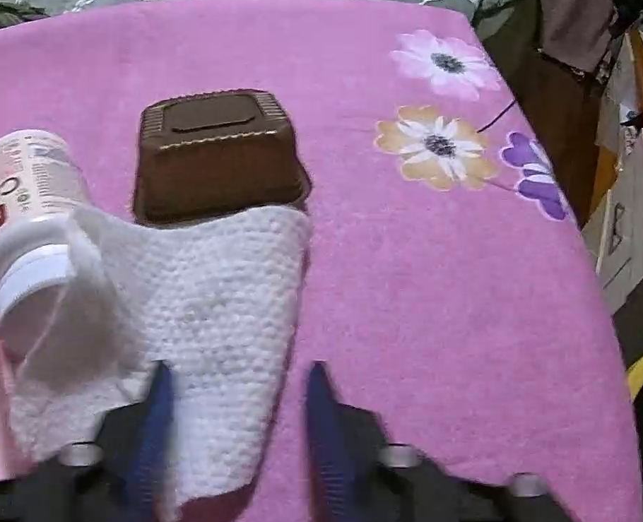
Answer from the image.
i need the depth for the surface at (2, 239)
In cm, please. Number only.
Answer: 10.0
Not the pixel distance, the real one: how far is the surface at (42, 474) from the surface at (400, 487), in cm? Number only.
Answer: 6.8
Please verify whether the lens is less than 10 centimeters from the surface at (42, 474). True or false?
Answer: True
